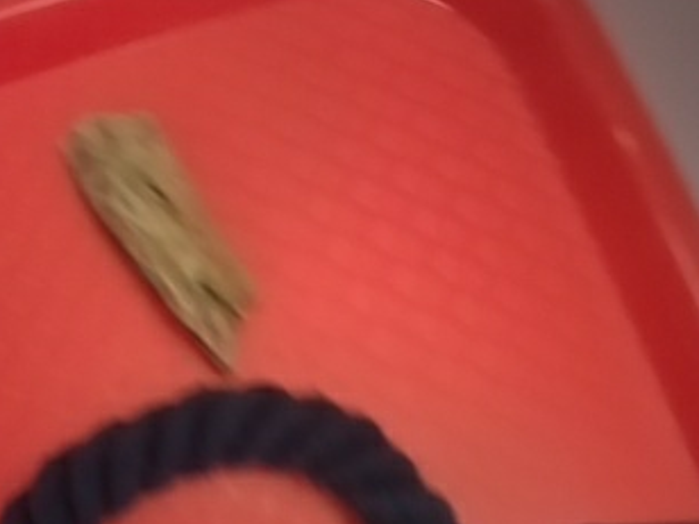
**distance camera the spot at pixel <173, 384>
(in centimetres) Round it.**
16 centimetres

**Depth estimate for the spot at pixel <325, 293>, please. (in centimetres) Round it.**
17 centimetres

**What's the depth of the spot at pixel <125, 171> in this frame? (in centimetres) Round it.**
16 centimetres

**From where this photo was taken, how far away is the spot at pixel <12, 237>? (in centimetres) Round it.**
16 centimetres

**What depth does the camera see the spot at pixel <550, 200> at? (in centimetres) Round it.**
19 centimetres

